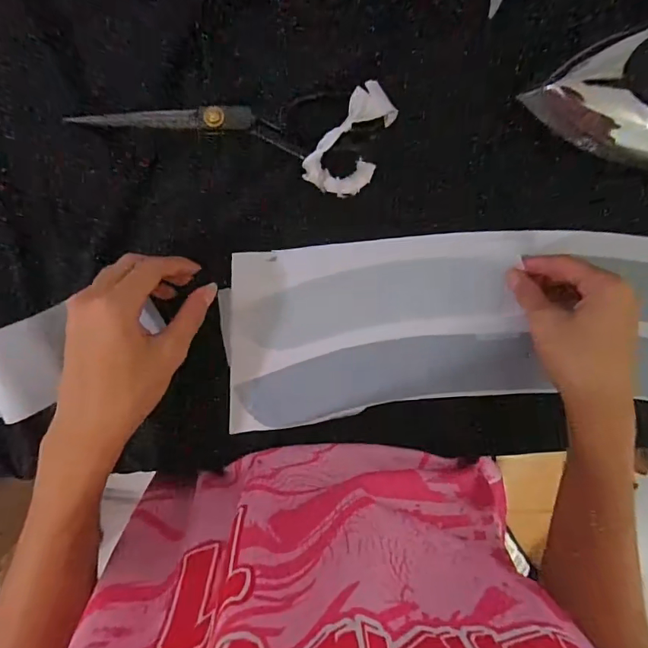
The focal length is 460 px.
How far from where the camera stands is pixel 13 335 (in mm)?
337

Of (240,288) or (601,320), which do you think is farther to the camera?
(240,288)

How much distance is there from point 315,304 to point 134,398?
16.4cm

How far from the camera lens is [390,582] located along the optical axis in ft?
0.775

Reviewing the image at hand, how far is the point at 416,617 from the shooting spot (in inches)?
8.76

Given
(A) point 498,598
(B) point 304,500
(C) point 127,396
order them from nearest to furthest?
1. (A) point 498,598
2. (C) point 127,396
3. (B) point 304,500

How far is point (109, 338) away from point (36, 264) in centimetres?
14.9

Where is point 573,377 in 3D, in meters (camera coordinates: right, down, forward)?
(0.170, 0.037, 0.313)

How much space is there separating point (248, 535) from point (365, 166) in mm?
289

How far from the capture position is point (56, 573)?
258 mm

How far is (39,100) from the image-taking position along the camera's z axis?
36.4cm

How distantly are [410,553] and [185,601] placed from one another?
0.128 meters

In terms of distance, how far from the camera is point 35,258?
369 mm

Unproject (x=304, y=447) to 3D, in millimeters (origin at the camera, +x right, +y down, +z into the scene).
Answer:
(-15, 98, 364)

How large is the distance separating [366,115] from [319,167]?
56mm

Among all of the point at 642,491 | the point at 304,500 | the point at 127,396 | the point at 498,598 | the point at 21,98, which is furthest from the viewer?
the point at 642,491

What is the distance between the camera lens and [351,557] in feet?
0.795

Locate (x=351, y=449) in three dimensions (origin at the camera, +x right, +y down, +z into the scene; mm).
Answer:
(22, 101, 370)

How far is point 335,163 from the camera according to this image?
0.376 m

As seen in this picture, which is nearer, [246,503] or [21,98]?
[246,503]

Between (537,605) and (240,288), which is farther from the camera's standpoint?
(240,288)

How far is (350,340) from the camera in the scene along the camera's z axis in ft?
1.293

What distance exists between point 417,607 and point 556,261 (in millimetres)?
262
